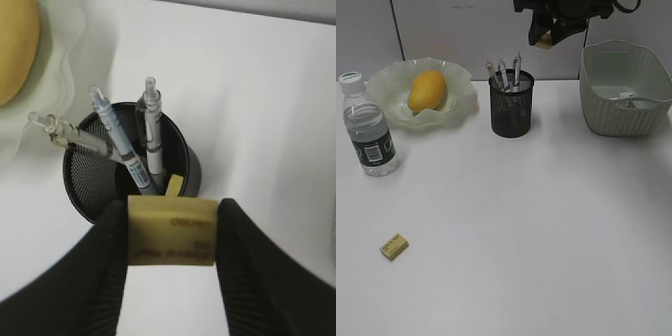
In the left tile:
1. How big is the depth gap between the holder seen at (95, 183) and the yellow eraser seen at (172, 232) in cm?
14.4 centimeters
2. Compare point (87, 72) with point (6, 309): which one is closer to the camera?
point (6, 309)
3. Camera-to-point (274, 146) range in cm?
28.3 centimeters
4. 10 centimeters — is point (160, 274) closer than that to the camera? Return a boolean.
false
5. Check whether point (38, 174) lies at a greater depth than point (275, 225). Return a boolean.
true
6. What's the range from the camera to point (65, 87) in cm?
30.3 centimeters
